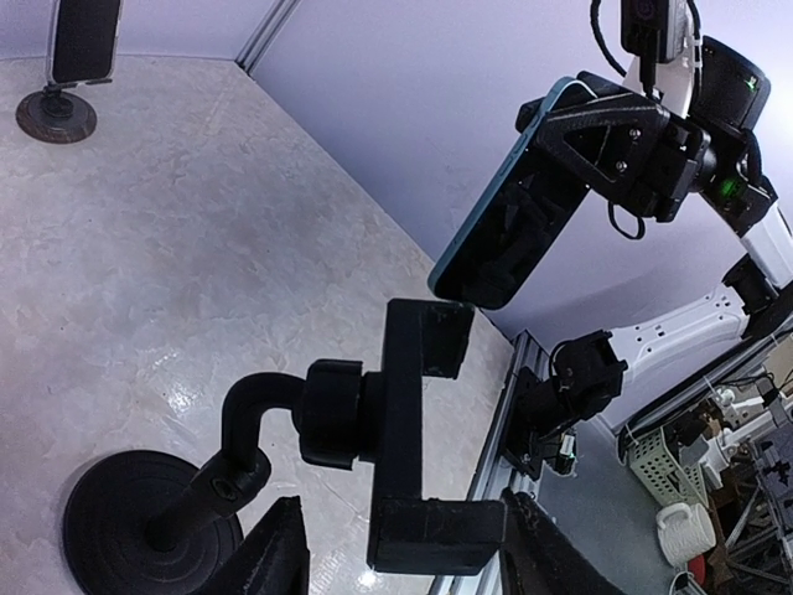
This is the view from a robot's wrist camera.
The left/right gap between the gripper fingers and the phone seen at [533, 195] measures 74 mm to the right.
Ignoring sideways offset, the phone seen at [533, 195] is ahead of the fingertips along the gripper's axis by 167 mm.
In the eye-in-hand camera, the up/down gap between the gripper's aim and the phone seen at [533, 195] is 38 mm up.
